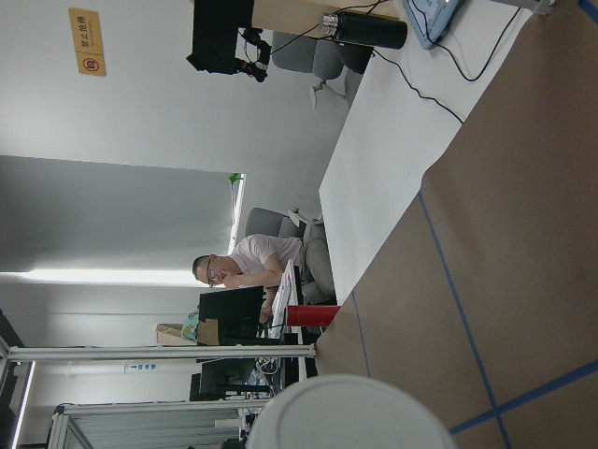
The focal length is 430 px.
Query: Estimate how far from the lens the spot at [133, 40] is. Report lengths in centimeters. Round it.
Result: 249
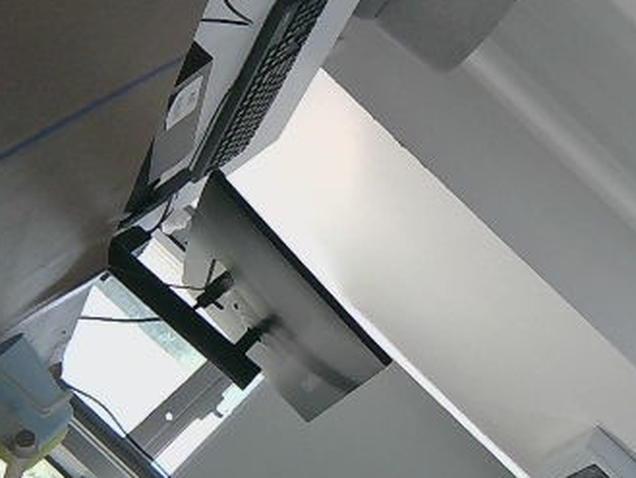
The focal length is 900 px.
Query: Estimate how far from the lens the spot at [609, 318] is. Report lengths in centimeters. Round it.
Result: 243
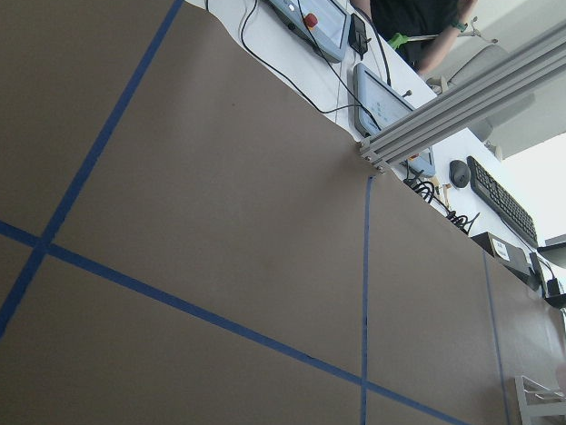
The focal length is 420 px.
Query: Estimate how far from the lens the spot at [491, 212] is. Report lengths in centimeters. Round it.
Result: 138
